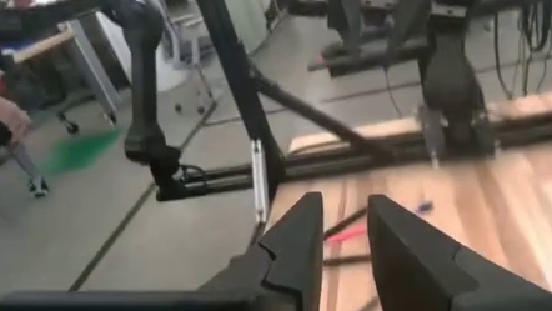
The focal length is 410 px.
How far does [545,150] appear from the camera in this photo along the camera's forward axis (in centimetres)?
65.7

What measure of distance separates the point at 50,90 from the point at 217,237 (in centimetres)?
334.7

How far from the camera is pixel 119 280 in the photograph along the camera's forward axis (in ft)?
7.219

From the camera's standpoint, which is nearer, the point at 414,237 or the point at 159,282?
the point at 414,237

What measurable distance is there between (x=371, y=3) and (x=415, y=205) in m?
0.378

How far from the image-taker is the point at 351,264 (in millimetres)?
593

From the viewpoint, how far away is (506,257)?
20.10 inches

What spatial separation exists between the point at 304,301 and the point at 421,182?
67.7 centimetres

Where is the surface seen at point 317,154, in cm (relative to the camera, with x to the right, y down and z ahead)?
(9.0, -0.3, 85.6)

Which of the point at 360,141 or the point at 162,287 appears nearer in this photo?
the point at 360,141

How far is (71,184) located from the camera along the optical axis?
3.450 meters

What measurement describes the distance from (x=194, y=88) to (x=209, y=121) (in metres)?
0.746

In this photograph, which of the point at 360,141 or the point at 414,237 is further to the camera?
the point at 360,141

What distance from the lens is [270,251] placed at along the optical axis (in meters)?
0.073

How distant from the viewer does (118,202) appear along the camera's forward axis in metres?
2.934

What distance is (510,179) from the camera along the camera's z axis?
0.627 meters

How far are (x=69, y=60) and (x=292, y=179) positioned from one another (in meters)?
4.268

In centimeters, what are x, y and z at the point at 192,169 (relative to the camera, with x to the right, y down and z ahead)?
(-18.6, 3.0, 94.2)

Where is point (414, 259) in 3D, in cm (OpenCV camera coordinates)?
(2.5, 1.8, 7.1)

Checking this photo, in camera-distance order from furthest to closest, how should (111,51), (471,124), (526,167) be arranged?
(111,51)
(471,124)
(526,167)

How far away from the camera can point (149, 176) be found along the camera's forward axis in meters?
3.135

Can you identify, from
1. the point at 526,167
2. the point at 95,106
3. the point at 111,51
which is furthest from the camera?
the point at 95,106

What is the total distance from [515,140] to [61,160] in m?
4.103
